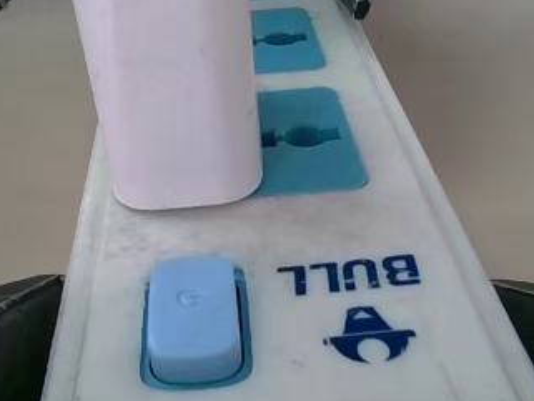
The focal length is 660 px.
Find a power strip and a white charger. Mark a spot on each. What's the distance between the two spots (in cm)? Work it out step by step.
Power strip: pixel (278, 335), depth: about 7.7 cm
White charger: pixel (155, 17), depth: about 8.0 cm
Difference across the image: about 4.1 cm
Depth difference = 8.0 - 7.7 = 0.3 cm
Distance = sqrt(difference across the image^2 + depth difference^2) = sqrt(4.1^2 + 0.3^2) = 4.1 cm
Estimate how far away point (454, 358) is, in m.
0.07
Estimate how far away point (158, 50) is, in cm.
8.2
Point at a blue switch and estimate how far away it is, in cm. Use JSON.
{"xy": [193, 318], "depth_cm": 7.6}
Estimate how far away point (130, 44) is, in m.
0.08
